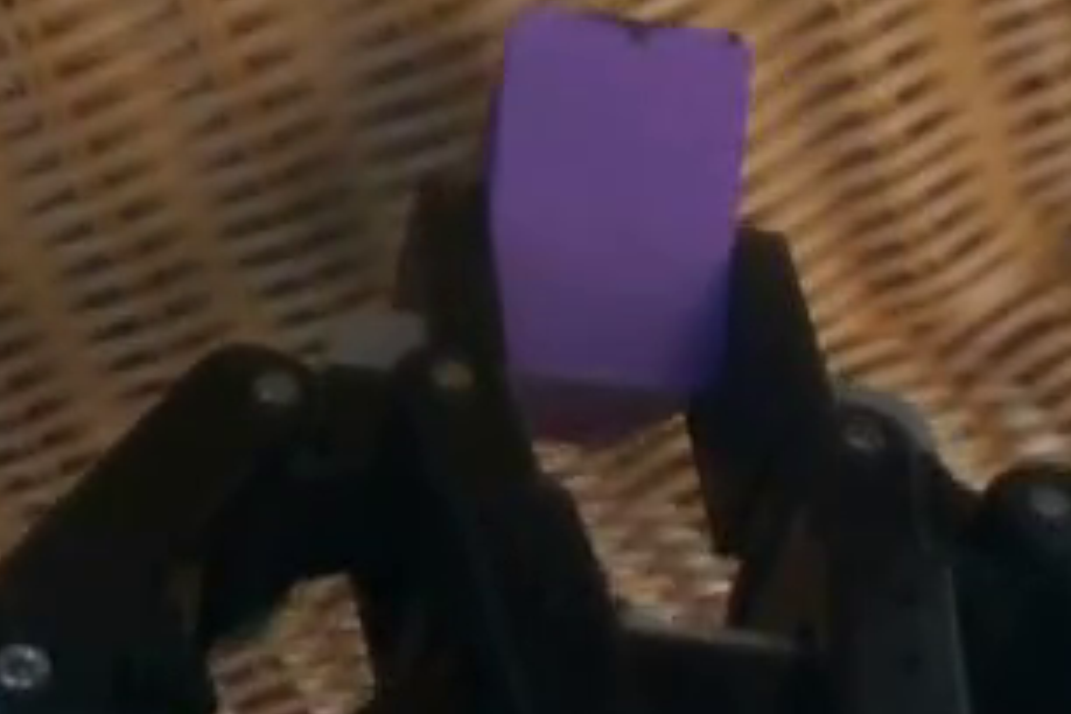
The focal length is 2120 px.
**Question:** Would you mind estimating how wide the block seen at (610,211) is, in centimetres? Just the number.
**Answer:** 2.5

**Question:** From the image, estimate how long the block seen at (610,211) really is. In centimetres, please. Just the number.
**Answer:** 4.3

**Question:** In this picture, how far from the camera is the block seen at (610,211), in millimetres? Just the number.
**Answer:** 216

